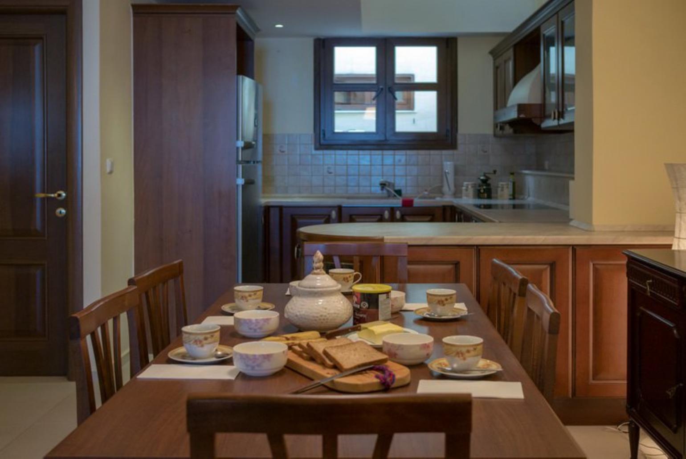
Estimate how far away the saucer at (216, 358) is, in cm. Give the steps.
Edge pixels: (167, 356), (232, 354)
Actual size ≈ 15.0 cm
Apparent size = √((232 - 167)² + (356 - 354)²) = 65 px
Focal length ≈ 800 px
Distance from the camera = focal length × actual size / apparent size = 800 × 15.0 / 65 = 184.6 cm
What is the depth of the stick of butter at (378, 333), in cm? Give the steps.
Edge pixels: (357, 331), (405, 331)
Actual size ≈ 12.0 cm
Apparent size = 405 - 357 = 48 px
Distance from the camera = focal length × actual size / apparent size = 800 × 12.0 / 48 = 200.0 cm
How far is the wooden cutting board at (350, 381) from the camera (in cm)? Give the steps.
Edge pixels: (287, 367), (410, 380)
Actual size ≈ 25.0 cm
Apparent size = √((410 - 287)² + (380 - 367)²) = 124 px
Distance from the camera = focal length × actual size / apparent size = 800 × 25.0 / 124 = 161.3 cm
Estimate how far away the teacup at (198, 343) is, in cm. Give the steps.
Edge pixels: (181, 340), (220, 340)
Actual size ≈ 8.6 cm
Apparent size = 220 - 181 = 39 px
Distance from the camera = focal length × actual size / apparent size = 800 × 8.6 / 39 = 176.4 cm
